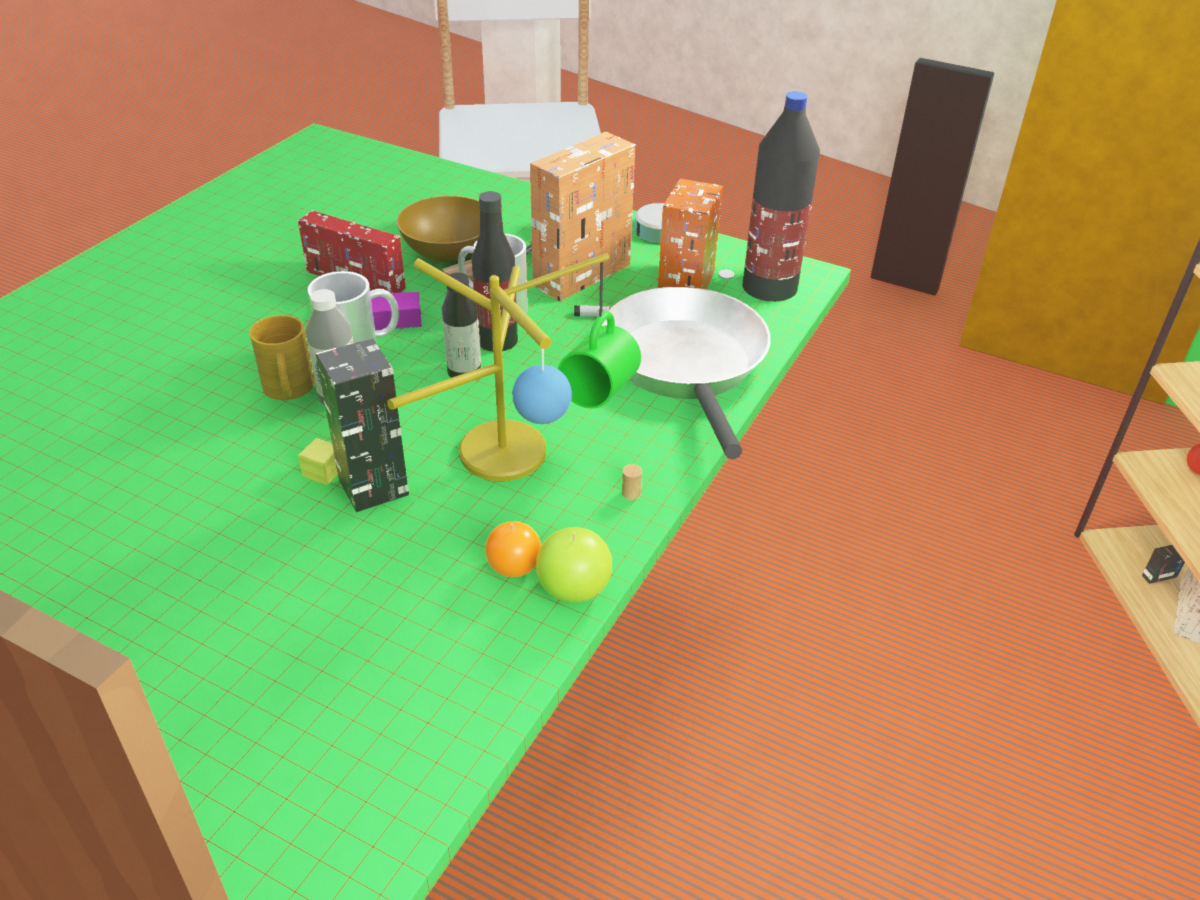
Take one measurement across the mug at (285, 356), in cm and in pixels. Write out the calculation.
Real size ≈ 6.8 cm
Opposite edges: (256, 362), (308, 352)
Apparent size = √((308 − 256)² + (362 − 352)²) = 53 px
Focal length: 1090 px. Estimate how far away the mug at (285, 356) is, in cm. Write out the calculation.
Distance = focal length × real size ÷ apparent size = 1090 × 6.8 ÷ 53 = 139.8 cm
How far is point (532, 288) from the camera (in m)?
1.71
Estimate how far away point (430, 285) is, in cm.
170.6
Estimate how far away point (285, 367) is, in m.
1.42
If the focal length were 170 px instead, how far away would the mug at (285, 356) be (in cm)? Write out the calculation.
Distance = focal length × real size ÷ apparent size = 170 × 6.8 ÷ 53 = 21.8 cm
